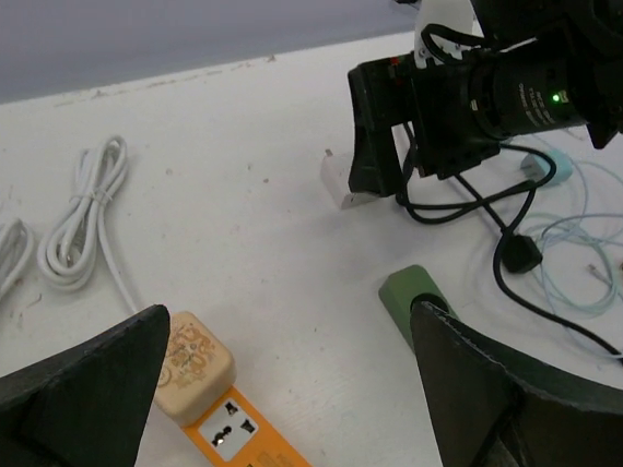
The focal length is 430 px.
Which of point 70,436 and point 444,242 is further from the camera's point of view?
point 444,242

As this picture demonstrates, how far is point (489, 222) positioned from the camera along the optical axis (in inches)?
19.66

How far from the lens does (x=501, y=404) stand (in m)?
0.081

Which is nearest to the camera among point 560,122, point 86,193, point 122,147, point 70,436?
point 70,436

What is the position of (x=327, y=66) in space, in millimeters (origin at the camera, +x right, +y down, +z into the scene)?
(23, -238, 607)

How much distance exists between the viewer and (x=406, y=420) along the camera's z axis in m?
0.370

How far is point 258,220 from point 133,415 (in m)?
0.350

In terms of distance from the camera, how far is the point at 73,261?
0.381 m

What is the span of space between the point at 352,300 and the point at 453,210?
0.173 m

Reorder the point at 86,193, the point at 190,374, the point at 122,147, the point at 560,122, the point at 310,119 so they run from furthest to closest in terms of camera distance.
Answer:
the point at 310,119, the point at 122,147, the point at 86,193, the point at 190,374, the point at 560,122

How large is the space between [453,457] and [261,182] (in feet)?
1.330

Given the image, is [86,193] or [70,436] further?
[86,193]

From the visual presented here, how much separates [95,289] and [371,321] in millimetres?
262

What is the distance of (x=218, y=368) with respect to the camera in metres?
0.286

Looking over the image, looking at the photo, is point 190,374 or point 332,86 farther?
point 332,86

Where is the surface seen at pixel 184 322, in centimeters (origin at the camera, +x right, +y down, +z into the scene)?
(-9.0, 6.3, 30.0)

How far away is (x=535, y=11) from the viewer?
223mm

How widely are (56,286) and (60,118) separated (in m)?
0.234

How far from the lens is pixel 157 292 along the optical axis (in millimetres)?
401

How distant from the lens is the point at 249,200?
1.544ft

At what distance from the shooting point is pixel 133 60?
55.9 centimetres

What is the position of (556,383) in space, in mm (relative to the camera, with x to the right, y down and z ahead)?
(45, 27, 76)

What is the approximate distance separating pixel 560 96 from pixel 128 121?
0.452 m
